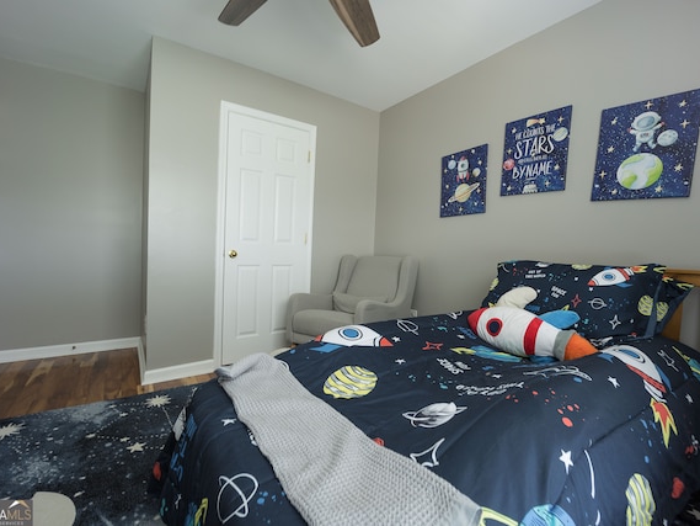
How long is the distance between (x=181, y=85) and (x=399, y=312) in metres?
2.48

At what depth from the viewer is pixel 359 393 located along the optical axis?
99 centimetres

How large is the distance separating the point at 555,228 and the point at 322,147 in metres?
2.13

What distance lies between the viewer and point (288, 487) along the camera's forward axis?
606mm

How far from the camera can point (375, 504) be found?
1.81 ft

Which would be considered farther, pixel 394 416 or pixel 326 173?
pixel 326 173

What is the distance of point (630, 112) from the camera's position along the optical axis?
5.59 ft

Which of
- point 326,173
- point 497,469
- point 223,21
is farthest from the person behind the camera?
point 326,173

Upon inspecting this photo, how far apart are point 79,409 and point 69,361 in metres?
1.13

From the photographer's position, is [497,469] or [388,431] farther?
[388,431]

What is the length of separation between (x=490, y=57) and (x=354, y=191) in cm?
162

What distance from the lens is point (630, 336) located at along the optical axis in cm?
138

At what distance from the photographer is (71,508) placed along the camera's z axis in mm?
1214

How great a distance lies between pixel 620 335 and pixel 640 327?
9 cm

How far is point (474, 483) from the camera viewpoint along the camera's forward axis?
0.58m

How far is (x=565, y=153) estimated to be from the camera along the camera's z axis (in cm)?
198

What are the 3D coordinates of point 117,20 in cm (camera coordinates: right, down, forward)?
(-157, -163, 211)

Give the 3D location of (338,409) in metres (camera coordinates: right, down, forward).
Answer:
(-0.03, 0.42, 0.90)

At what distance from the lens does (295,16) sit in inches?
80.6

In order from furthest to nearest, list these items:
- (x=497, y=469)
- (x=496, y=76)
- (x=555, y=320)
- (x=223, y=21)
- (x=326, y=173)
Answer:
1. (x=326, y=173)
2. (x=496, y=76)
3. (x=223, y=21)
4. (x=555, y=320)
5. (x=497, y=469)

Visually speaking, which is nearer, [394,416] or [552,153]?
[394,416]

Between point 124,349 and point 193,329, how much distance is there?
1.18m

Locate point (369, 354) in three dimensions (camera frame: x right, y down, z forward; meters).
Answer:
(0.08, 0.37, 1.27)
